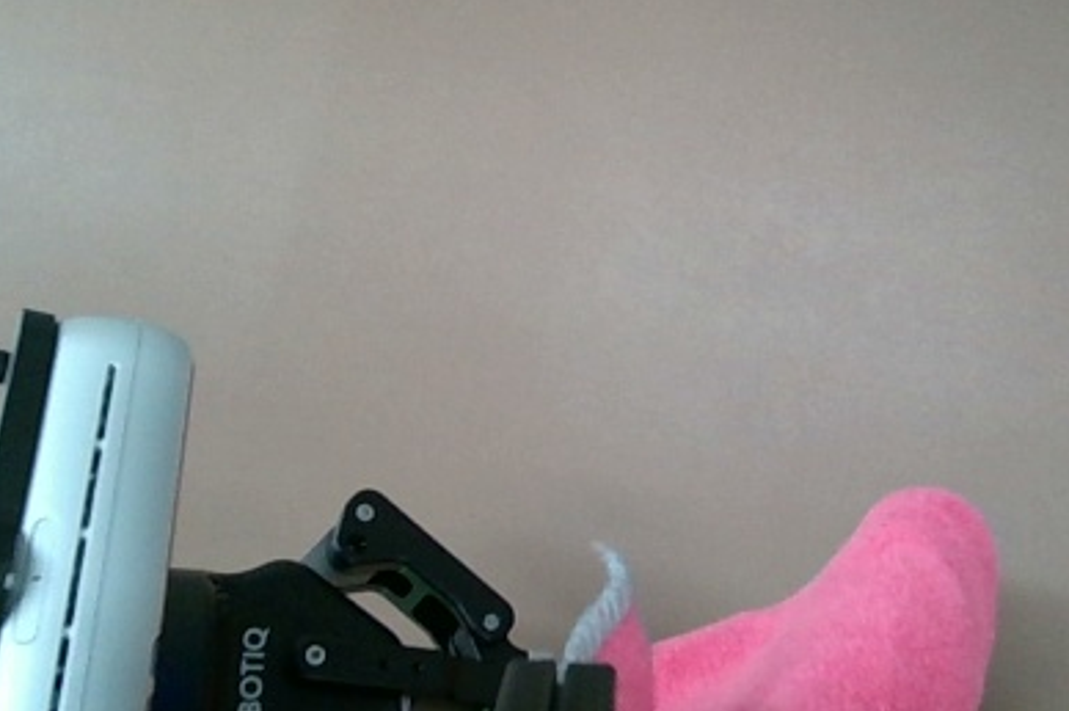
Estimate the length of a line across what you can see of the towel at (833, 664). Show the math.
Physical span ~ 7.8 cm
Edge pixels: (613, 632), (981, 686)
Span in the image = sqrt((981 - 613)**2 + (686 - 632)**2) = 372 px
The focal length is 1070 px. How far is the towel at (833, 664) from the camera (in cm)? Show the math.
Distance = focal length * physical span / span in the image = 1070 * 7.8 / 372 = 22.4 cm
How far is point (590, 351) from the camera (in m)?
0.528
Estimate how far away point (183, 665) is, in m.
0.272
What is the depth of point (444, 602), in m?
0.331
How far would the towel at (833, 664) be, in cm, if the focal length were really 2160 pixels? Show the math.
Distance = focal length * physical span / span in the image = 2160 * 7.8 / 372 = 45.3 cm
